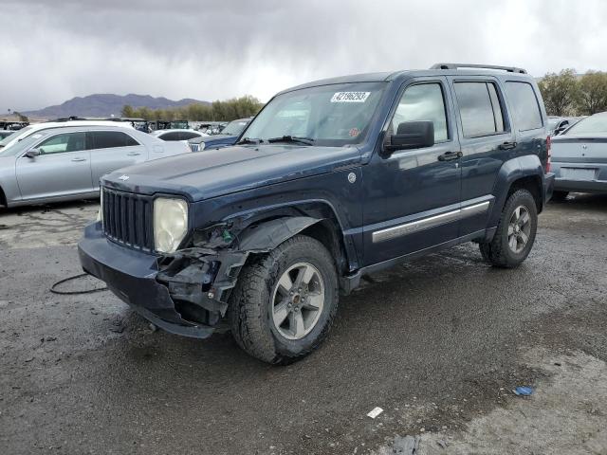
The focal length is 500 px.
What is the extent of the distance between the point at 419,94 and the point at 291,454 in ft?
9.80

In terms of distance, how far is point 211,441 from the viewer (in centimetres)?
260

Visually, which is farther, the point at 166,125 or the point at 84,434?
the point at 166,125

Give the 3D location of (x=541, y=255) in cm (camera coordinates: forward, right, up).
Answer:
(596, 283, -33)

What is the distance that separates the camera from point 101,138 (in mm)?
9695

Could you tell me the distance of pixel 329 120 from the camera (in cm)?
402

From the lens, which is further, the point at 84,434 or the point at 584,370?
the point at 584,370

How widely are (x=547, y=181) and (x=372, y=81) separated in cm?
265

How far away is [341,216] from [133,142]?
7.76 meters

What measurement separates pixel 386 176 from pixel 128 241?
1889mm

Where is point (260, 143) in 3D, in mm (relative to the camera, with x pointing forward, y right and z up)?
(4297, -370, 720)

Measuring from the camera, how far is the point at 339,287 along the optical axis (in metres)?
3.77

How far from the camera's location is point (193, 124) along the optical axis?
40.6m

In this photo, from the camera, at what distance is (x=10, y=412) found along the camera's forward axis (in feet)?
9.42

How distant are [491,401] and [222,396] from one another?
5.21 feet

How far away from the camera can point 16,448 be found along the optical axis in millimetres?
2557

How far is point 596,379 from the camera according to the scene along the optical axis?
313 cm

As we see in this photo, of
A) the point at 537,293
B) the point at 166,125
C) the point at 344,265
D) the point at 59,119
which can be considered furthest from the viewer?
the point at 166,125

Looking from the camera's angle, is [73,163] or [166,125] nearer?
[73,163]

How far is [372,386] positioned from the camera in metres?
3.10

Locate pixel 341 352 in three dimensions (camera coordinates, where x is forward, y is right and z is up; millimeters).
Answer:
(3551, 272, -885)

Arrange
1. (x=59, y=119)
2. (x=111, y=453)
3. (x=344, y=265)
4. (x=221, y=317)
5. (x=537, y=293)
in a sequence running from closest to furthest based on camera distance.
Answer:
(x=111, y=453), (x=221, y=317), (x=344, y=265), (x=537, y=293), (x=59, y=119)

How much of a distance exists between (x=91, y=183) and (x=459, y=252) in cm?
688
